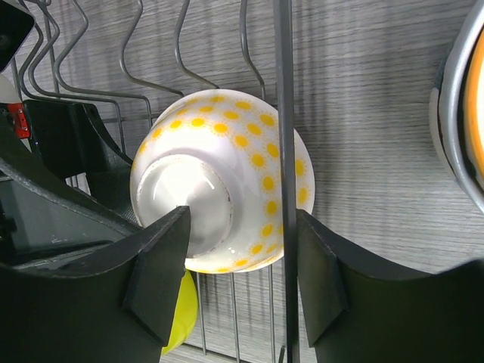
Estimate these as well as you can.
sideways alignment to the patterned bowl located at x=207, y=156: 1.4 centimeters to the left
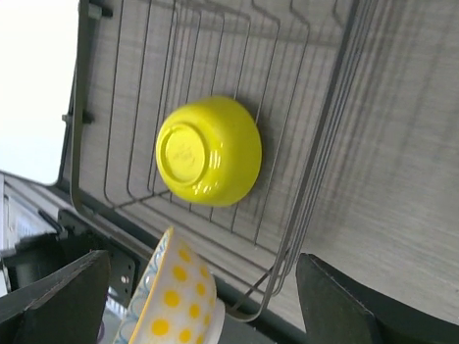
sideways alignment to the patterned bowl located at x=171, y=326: 1.8 centimeters to the left
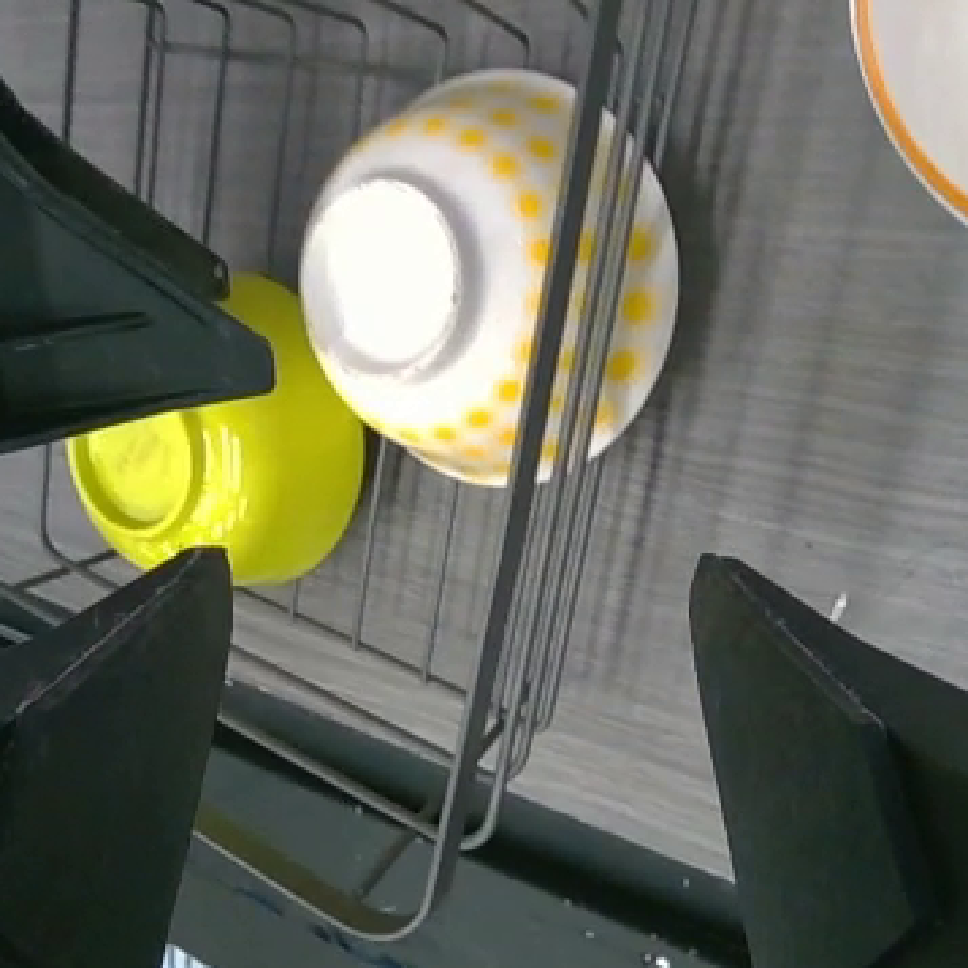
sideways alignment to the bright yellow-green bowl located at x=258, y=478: 6.5 centimeters to the left
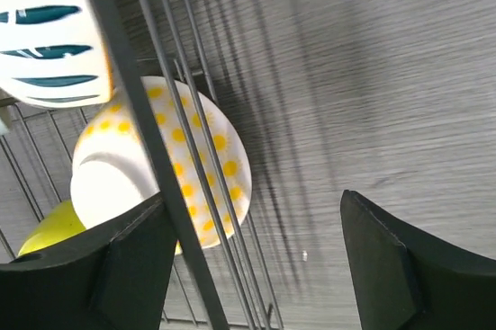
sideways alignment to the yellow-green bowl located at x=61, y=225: 14.3 centimeters to the left
